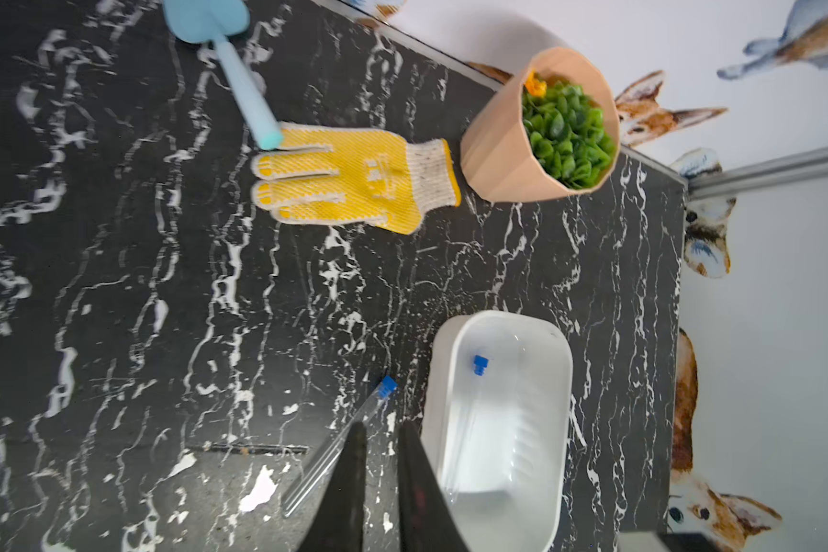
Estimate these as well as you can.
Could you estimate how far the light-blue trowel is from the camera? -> 30 cm
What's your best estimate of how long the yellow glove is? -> 23 cm
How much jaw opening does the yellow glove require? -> 10 cm
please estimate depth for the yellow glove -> 34 cm
